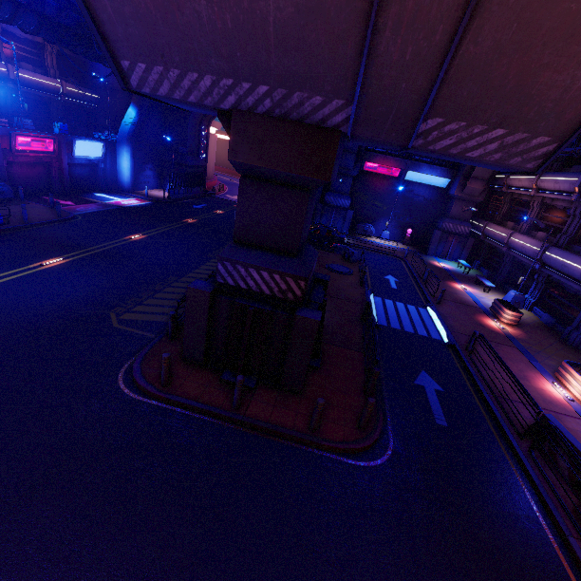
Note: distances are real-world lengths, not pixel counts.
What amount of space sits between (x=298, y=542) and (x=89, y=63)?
150ft

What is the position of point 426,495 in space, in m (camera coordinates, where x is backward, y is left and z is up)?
(-7.42, -3.37, -5.05)

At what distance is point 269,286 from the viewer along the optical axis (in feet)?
29.4

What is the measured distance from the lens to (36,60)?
28.5 m

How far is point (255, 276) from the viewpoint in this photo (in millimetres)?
8942

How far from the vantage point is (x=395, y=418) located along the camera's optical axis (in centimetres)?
963

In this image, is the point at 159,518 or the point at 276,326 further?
the point at 276,326

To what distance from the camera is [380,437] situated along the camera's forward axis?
28.9 ft

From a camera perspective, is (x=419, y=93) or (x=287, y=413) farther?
(x=287, y=413)

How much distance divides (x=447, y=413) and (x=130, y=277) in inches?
586

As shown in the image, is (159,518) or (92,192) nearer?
(159,518)

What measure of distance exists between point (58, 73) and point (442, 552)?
44108 mm

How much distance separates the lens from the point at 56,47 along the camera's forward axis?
29.6 meters

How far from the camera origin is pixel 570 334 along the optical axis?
57.5ft

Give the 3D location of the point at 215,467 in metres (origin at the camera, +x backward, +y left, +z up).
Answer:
(-7.09, 1.76, -4.13)

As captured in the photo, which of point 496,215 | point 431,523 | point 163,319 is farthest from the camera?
point 496,215

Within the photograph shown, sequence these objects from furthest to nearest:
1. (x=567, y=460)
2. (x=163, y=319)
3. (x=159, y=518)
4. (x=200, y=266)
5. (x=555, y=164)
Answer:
(x=555, y=164) → (x=200, y=266) → (x=163, y=319) → (x=567, y=460) → (x=159, y=518)

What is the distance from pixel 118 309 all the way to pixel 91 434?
20.2 ft

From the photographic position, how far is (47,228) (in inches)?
749

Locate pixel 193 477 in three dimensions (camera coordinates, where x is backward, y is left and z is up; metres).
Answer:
(-6.78, 2.17, -4.18)

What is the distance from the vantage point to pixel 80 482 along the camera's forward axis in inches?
247

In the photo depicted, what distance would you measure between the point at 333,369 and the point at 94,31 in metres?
11.1

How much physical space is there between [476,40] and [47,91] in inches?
1520
